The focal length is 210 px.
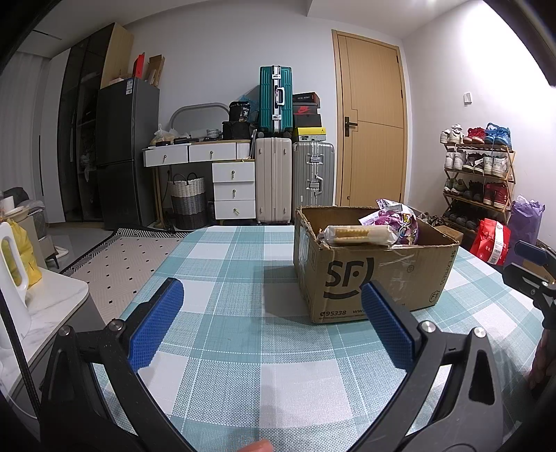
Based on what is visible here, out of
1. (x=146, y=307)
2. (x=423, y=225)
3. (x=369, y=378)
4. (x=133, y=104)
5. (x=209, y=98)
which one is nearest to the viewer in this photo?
(x=146, y=307)

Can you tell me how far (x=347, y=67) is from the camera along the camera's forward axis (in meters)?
2.150

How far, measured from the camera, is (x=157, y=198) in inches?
82.85

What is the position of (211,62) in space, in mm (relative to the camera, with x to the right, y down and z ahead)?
(-725, -1833, 1952)

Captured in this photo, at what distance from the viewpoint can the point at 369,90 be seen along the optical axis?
2250 millimetres

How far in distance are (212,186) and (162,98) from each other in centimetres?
135.0

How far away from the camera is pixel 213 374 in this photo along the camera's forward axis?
0.183 metres

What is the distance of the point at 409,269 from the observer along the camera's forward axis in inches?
9.11

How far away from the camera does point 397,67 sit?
6.997 ft

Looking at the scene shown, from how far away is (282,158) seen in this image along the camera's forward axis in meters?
1.934

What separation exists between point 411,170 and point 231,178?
250.6 centimetres

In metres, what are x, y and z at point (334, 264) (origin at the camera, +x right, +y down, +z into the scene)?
(0.069, 0.053, 0.231)

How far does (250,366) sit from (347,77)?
2.977m

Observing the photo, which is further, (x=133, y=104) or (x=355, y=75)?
(x=355, y=75)

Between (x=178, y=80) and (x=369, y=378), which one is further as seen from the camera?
(x=178, y=80)

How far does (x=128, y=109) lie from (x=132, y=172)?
2.123 feet

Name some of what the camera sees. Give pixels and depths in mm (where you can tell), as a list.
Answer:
- red bag [490, 239]
- purple snack bag [399, 222]: 271 mm
- table stand suitcases [274, 181]: 2003 mm
- white drawer desk [208, 153]: 1868 mm
- brown SF Express cardboard box [375, 278]
- white side table [41, 302]

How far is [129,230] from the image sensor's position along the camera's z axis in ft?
6.411
